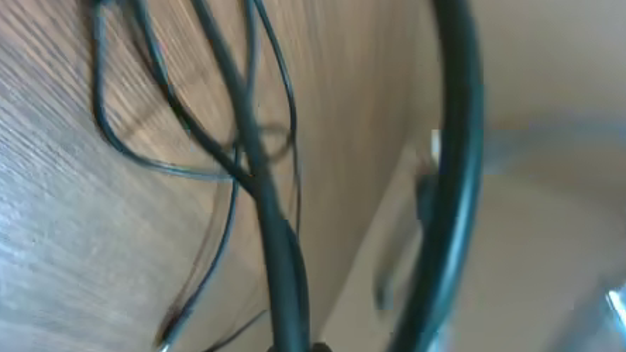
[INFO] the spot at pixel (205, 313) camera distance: 0.321 meters.
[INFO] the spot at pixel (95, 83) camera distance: 0.171 meters.
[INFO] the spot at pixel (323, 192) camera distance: 0.485 meters.
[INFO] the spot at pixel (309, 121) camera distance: 0.384 meters.
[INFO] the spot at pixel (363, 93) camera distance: 0.503 meters.
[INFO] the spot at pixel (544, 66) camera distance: 0.593 meters.
